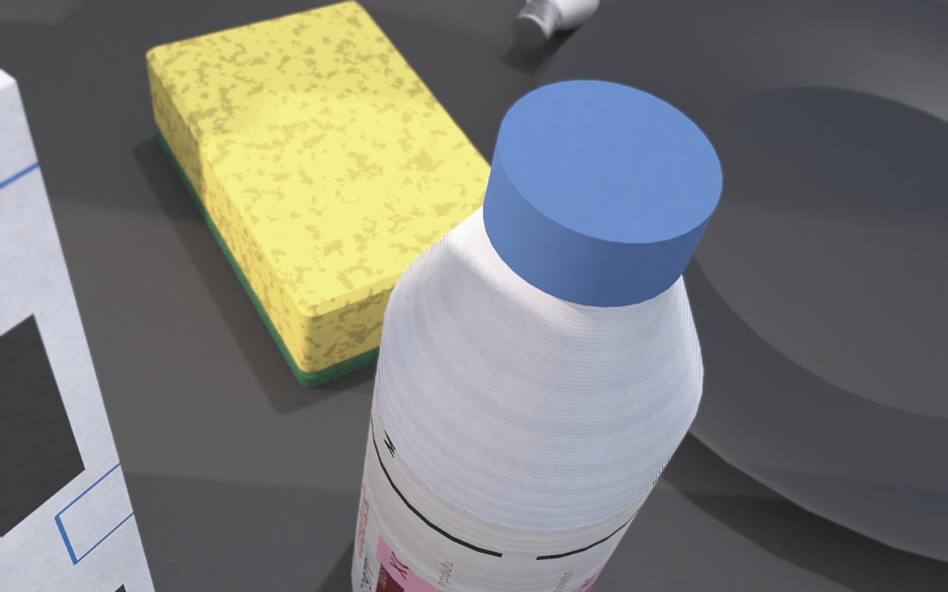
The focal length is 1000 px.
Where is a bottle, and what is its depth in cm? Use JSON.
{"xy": [540, 354], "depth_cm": 13.8}
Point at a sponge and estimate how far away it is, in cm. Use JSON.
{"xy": [314, 172], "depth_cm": 26.5}
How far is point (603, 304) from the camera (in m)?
0.13
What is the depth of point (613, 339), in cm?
13.7
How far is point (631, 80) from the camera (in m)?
0.34
